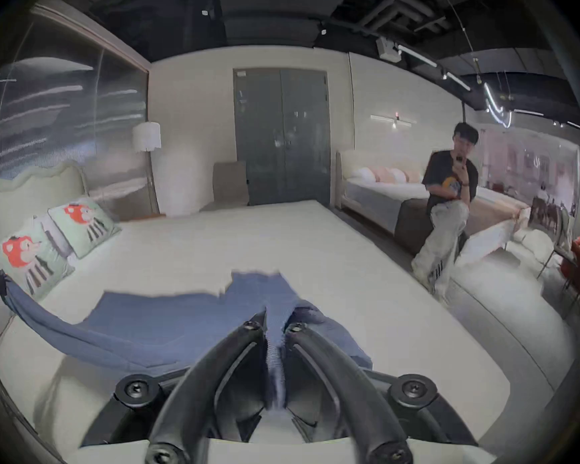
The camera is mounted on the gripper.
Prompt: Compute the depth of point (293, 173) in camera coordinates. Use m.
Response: approximately 2.823 meters

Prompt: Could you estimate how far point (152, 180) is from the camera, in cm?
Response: approximately 228.5 centimeters

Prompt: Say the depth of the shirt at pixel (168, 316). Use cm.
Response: approximately 34.4 centimeters

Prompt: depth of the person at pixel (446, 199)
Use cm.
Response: approximately 109.6 centimeters

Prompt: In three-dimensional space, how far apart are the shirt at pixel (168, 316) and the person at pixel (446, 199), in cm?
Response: approximately 168.2 centimeters

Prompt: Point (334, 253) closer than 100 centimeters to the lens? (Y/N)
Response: Y

